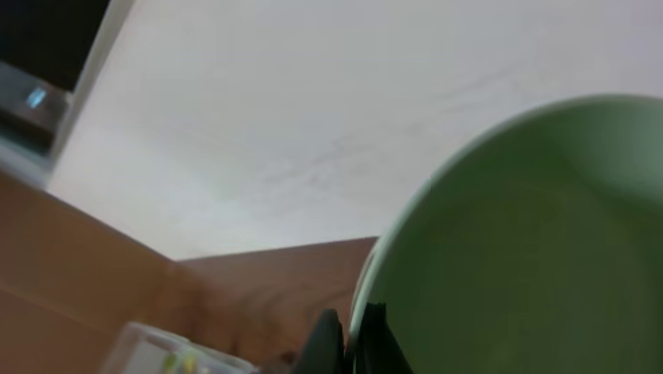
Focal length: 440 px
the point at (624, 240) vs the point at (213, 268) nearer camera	The point at (624, 240).
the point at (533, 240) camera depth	13.4 centimetres.
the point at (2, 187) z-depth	100.4 centimetres.
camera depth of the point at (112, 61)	43.8 centimetres.
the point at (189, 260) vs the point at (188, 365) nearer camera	The point at (188, 365).
